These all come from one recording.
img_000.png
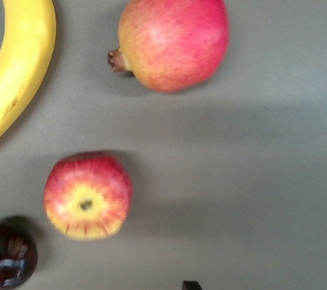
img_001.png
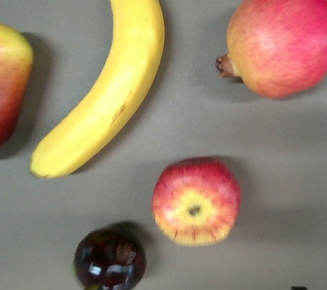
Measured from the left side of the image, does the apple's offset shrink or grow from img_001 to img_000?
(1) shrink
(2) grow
(1)
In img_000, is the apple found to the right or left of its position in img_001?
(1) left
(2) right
(1)
